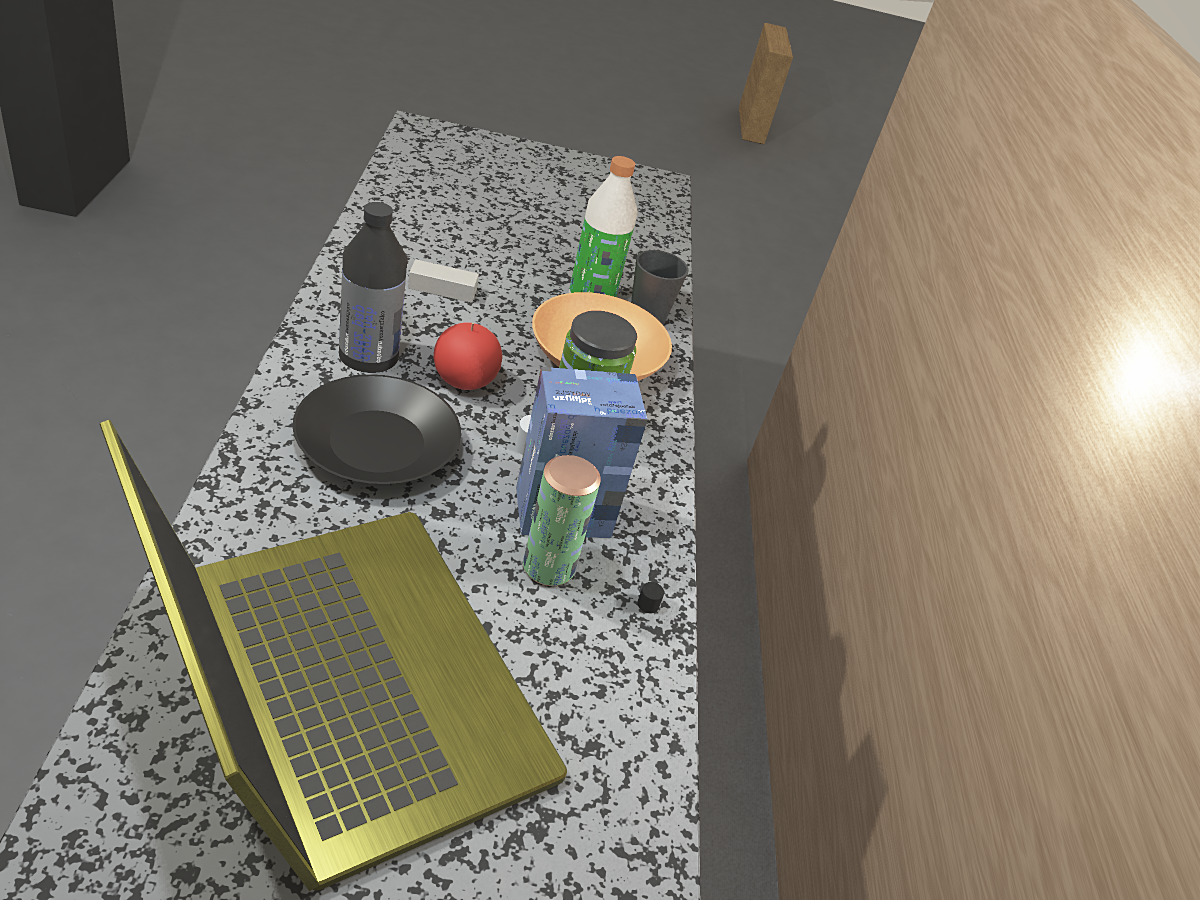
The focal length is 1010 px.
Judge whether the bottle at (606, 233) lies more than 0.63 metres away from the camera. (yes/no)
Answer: Yes.
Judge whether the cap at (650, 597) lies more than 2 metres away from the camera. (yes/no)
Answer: No.
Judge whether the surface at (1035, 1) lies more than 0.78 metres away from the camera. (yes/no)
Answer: Yes.
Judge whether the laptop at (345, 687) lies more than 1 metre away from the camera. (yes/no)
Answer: No.
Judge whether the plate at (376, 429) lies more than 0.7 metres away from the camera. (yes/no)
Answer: Yes.
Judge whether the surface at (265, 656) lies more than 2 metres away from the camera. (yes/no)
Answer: No.
